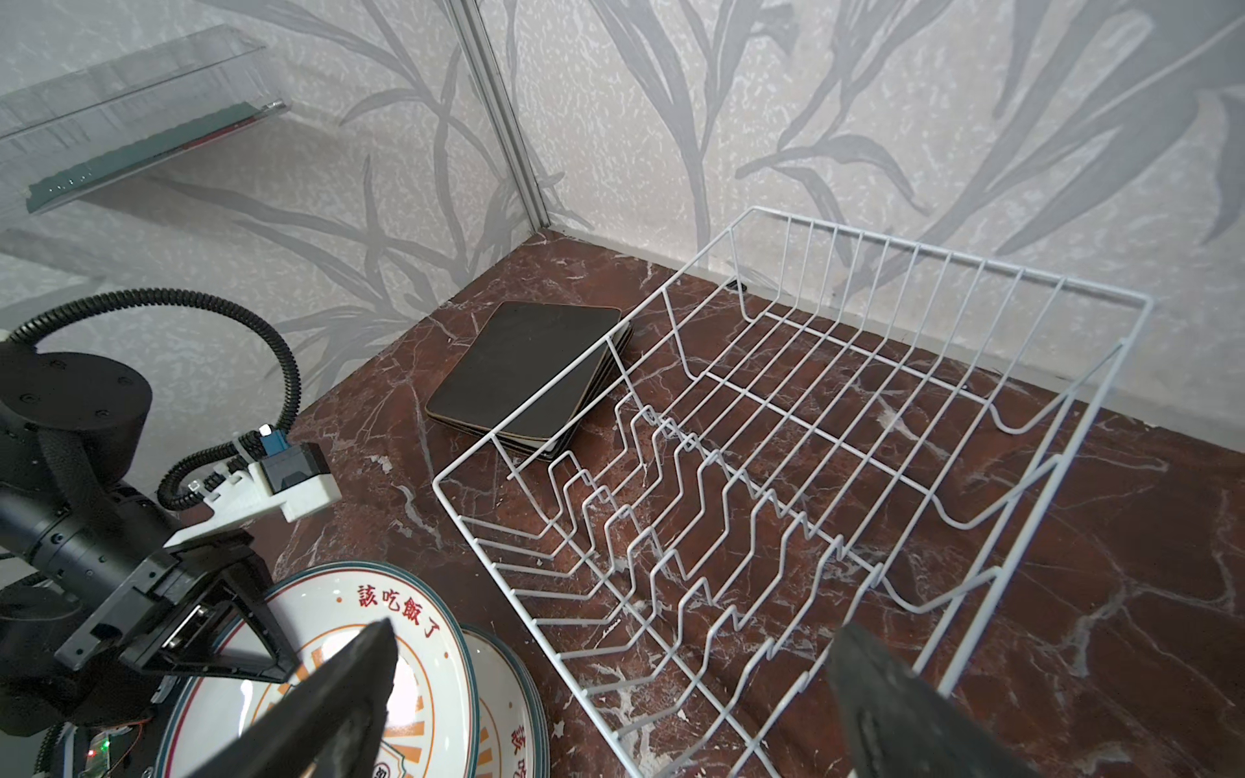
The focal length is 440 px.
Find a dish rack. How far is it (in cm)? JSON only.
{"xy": [771, 495], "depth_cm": 38.8}
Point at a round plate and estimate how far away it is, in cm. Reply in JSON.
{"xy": [334, 598], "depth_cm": 31.1}
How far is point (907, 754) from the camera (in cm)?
7.1
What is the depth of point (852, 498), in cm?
38.9
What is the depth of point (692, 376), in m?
0.521
